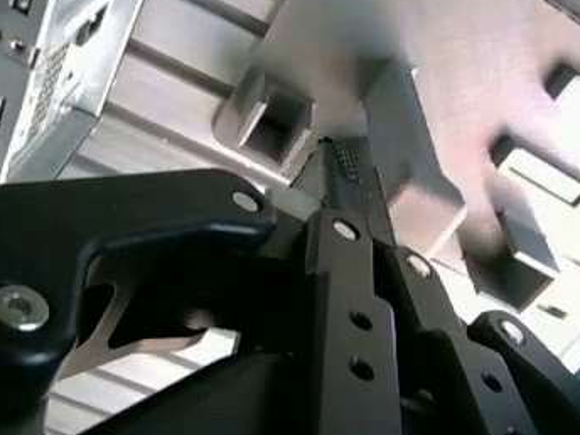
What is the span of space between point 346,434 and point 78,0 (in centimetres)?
17.7

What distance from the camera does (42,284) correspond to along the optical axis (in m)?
0.081

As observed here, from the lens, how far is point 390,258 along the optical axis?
0.128 m

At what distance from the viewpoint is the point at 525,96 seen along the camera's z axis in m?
0.356

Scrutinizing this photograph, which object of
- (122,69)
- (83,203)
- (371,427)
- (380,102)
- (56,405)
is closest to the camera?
(371,427)

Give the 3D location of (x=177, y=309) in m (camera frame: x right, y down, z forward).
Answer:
(-0.019, 0.015, 0.111)

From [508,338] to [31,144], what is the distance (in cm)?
24.9

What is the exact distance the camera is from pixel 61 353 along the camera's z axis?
75mm

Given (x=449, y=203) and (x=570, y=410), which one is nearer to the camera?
(x=570, y=410)

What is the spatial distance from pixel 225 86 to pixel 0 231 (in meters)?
0.293

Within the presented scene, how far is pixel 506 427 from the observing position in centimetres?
8.7

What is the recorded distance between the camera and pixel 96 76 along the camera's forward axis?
35.7cm

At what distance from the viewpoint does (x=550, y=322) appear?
443 millimetres

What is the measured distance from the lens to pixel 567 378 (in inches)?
4.49

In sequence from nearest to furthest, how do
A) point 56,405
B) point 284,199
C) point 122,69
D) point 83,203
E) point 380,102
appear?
1. point 83,203
2. point 284,199
3. point 380,102
4. point 122,69
5. point 56,405

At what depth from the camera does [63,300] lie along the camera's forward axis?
80mm

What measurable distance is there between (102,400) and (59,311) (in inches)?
17.83

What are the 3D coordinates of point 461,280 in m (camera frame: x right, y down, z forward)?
(0.109, 0.040, 0.425)

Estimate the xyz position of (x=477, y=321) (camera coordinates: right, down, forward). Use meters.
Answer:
(0.034, 0.019, 0.122)

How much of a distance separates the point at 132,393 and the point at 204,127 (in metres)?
0.224

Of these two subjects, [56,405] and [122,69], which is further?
[56,405]

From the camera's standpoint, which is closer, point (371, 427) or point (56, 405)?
point (371, 427)

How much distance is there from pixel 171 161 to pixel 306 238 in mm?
282
